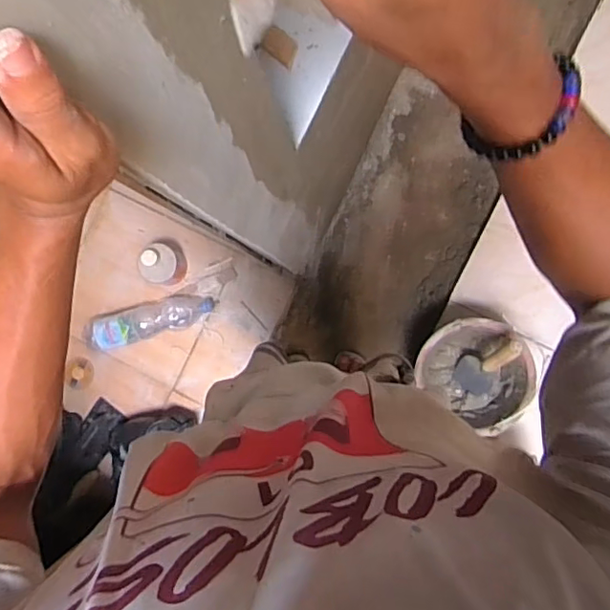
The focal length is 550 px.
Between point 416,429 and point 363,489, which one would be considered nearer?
point 363,489

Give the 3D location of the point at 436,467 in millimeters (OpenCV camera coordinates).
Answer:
(79, 97, 330)

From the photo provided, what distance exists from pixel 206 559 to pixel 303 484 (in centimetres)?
6.6

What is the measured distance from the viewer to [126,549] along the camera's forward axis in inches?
10.90

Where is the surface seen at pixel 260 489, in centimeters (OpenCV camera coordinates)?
(-2.7, 11.2, 33.5)

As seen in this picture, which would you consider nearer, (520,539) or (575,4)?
(520,539)

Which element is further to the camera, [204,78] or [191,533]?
[204,78]

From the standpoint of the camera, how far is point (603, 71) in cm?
143.6

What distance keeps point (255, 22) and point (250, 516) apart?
26.2 cm

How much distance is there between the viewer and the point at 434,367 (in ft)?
4.531

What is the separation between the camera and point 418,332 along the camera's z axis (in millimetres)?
1448

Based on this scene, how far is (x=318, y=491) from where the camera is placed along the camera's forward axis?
296 millimetres

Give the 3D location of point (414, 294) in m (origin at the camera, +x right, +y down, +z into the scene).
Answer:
(0.290, -0.027, 1.460)

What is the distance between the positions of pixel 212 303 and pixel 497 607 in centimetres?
131.4

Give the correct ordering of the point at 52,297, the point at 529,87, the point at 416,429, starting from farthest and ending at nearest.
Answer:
the point at 416,429 > the point at 52,297 > the point at 529,87

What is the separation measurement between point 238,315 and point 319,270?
253 millimetres

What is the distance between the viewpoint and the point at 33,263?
30.6 centimetres

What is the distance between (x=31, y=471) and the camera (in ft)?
1.244

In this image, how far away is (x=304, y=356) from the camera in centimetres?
148.1

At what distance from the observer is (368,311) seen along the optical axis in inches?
58.51

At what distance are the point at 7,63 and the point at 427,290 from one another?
4.311 feet

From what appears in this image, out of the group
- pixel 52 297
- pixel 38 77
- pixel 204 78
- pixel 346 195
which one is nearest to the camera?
pixel 38 77

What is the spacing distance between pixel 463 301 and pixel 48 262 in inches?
47.52
